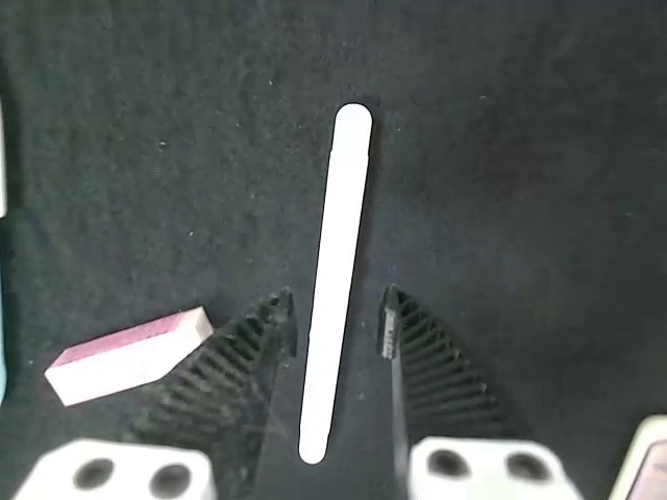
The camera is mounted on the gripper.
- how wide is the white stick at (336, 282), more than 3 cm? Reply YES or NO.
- NO.
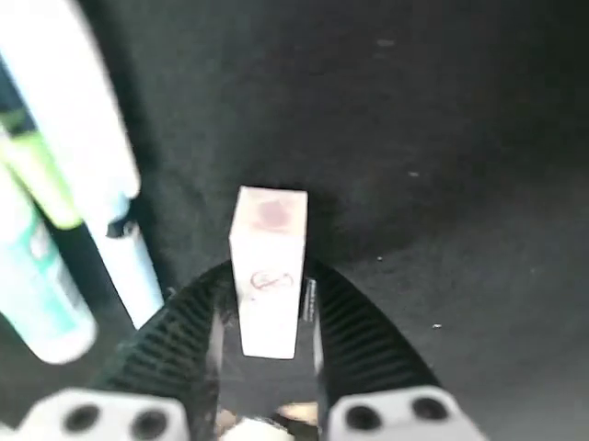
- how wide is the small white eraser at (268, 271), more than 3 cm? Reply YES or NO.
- NO.
